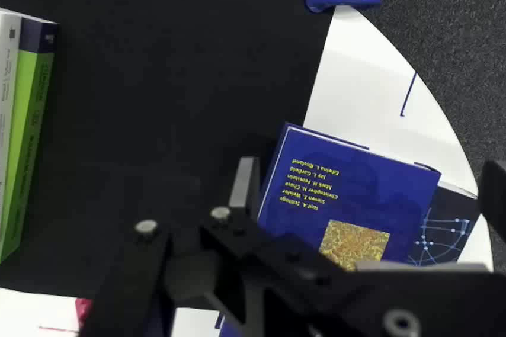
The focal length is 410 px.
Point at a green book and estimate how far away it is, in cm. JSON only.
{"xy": [26, 160], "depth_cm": 41.8}
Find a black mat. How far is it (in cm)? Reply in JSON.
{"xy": [163, 76], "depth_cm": 44.7}
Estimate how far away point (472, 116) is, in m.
1.398
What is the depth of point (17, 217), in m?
0.429
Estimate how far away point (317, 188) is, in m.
0.421
